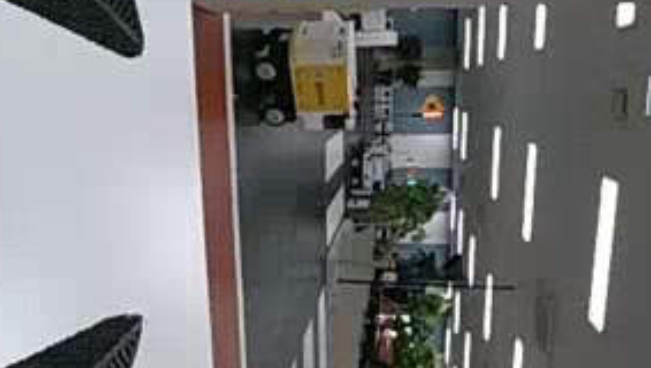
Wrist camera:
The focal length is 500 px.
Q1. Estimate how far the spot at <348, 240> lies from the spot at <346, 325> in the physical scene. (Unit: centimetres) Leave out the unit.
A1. 145.2

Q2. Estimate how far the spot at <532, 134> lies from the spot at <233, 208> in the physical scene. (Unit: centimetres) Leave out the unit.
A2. 450.1

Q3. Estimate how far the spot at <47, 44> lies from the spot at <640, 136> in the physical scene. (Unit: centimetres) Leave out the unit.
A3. 386.4

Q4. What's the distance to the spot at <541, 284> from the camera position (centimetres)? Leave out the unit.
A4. 574.8

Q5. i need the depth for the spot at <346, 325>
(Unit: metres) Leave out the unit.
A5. 8.511

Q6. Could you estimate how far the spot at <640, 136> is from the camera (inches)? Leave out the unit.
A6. 132.9

